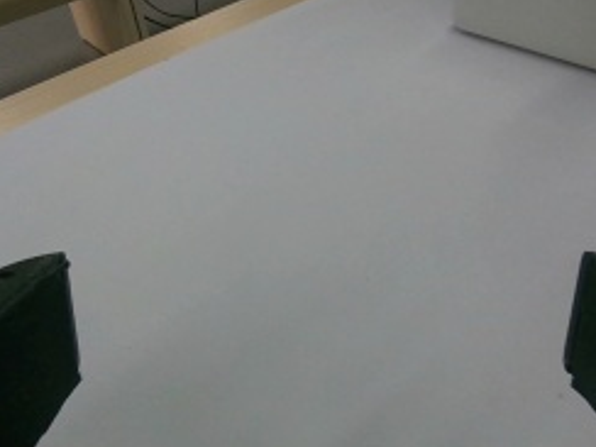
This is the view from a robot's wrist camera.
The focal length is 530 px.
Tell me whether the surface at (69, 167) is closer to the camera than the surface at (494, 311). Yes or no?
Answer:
No
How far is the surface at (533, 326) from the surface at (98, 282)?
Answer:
About 197 mm
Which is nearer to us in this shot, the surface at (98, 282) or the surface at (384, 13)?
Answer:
The surface at (98, 282)
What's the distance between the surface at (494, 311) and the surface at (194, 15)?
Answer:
About 2192 mm
